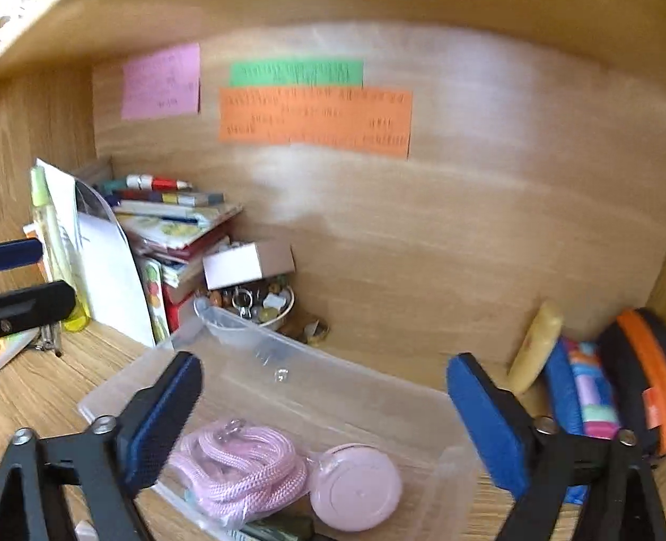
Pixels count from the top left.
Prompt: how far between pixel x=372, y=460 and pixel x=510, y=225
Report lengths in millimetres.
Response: 241 mm

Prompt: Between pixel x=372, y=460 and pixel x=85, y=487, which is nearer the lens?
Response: Pixel x=85, y=487

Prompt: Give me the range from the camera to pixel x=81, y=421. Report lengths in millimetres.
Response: 224 mm

